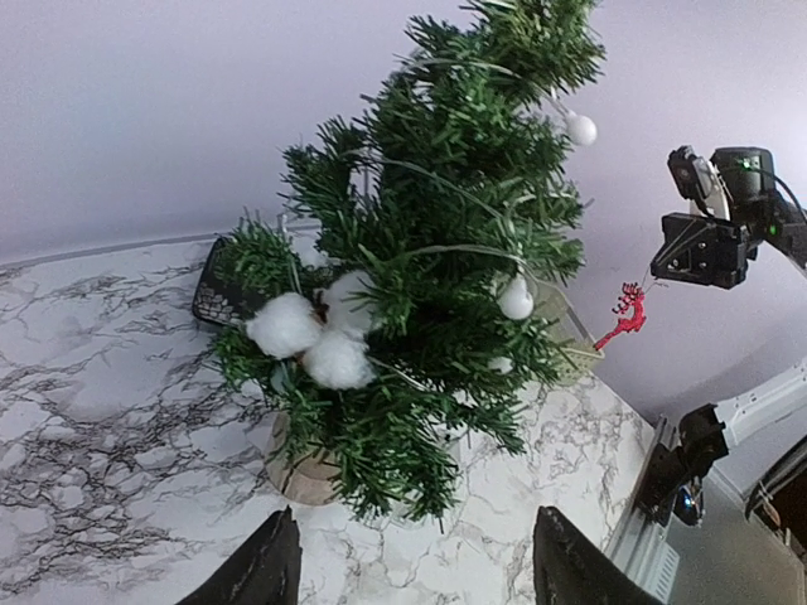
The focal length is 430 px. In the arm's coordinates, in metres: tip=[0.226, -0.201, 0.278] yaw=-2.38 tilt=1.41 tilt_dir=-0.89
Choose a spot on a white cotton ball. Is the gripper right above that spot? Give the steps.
White cotton ball: pixel (284, 328)
Going straight down, the gripper lands: below the picture
Gap right in the picture ~ -0.046 m
Gap up in the picture ~ 0.099 m
Picture right, in the arm's axes = (cos(yaw), sin(yaw)) = (cos(-2.38), sin(-2.38)) = (-0.724, -0.690)
Picture up, in the arm's axes = (-sin(yaw), cos(yaw)) = (0.690, -0.724)
Move = gap right * picture right + gap up * picture up = -0.046 * (-0.724, -0.690) + 0.099 * (0.690, -0.724) = (0.102, -0.040) m
Goal = tip + move = (0.226, -0.201) + (0.102, -0.040) = (0.328, -0.241) m
Distance to move = sqrt(0.102**2 + (-0.040)**2) = 0.110 m
Lined up (within 0.02 m)? 0.110 >= 0.02, so no
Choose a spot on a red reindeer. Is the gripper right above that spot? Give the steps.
Red reindeer: pixel (632, 299)
Going straight down, the gripper lands: below the picture
Gap right in the picture ~ 0.248 m
Gap up in the picture ~ 0.278 m
Picture right, in the arm's axes = (cos(yaw), sin(yaw)) = (cos(-2.38), sin(-2.38)) = (-0.724, -0.690)
Picture up, in the arm's axes = (-sin(yaw), cos(yaw)) = (0.690, -0.724)
Move = gap right * picture right + gap up * picture up = 0.248 * (-0.724, -0.690) + 0.278 * (0.690, -0.724) = (0.012, -0.372) m
Goal = tip + move = (0.226, -0.201) + (0.012, -0.372) = (0.238, -0.573) m
Distance to move = sqrt(0.012**2 + (-0.372)**2) = 0.372 m
Lined up (within 0.02 m)? 0.372 >= 0.02, so no
